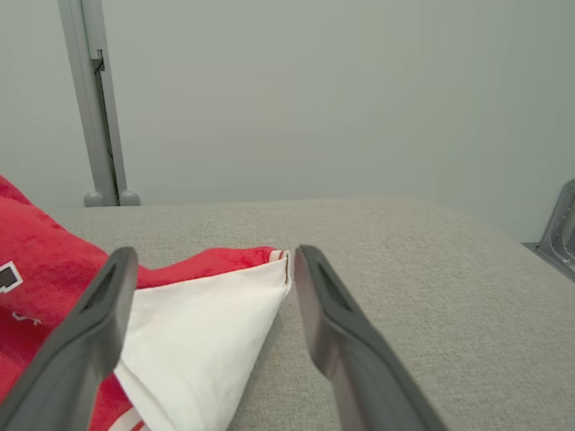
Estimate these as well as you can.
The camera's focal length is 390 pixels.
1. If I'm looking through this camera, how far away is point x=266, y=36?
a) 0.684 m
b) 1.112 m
a
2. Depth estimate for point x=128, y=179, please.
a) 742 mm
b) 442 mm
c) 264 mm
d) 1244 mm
a
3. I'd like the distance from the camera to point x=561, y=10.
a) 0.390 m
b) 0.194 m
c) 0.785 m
c
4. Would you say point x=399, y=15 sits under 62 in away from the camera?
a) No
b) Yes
b
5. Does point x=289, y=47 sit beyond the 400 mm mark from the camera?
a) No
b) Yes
b
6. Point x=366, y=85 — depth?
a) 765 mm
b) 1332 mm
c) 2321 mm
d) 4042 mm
a
